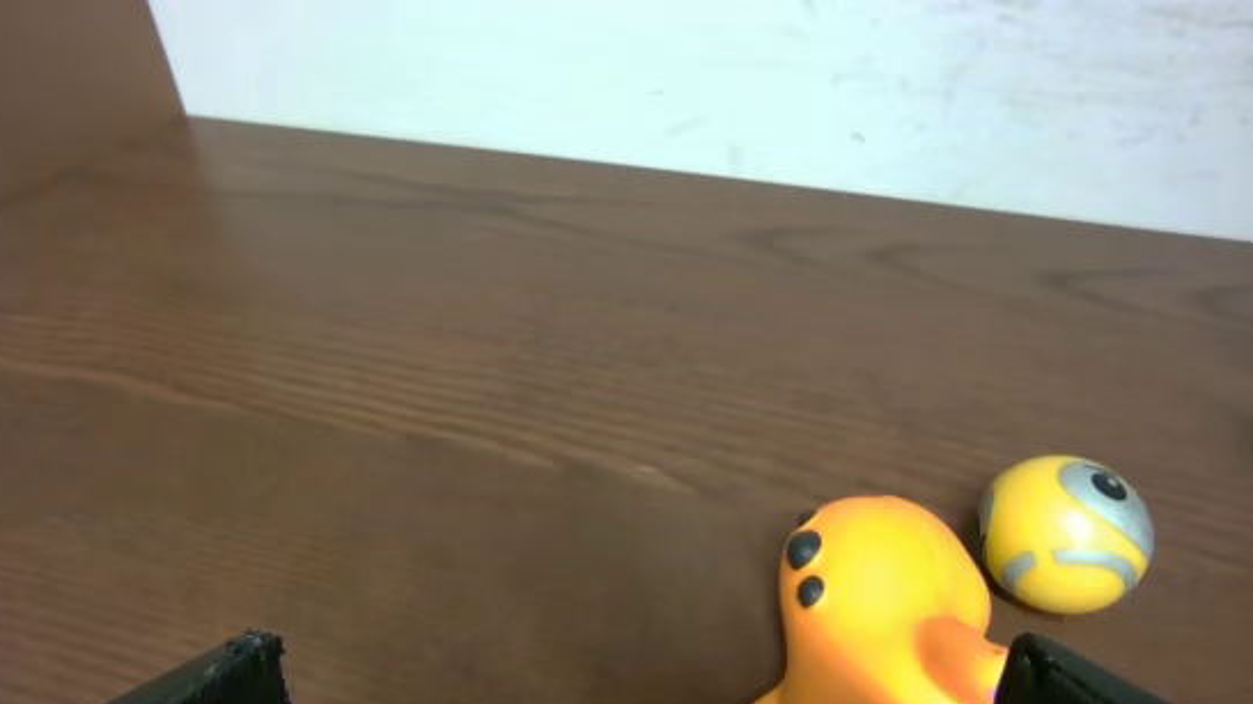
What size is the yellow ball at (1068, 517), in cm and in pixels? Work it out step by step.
Physical span: about 5.6 cm
Edges: (1068, 457), (1068, 613)
Apparent span = 613 - 457 = 156 px
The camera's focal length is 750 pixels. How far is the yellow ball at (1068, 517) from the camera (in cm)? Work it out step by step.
Depth = focal length * physical span / apparent span = 750 * 5.6 / 156 = 26.9 cm
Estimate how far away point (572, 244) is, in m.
0.501
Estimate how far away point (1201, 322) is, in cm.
45.1
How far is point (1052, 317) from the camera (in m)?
0.450
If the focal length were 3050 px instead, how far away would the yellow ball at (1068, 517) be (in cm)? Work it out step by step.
Depth = focal length * physical span / apparent span = 3050 * 5.6 / 156 = 109.5 cm
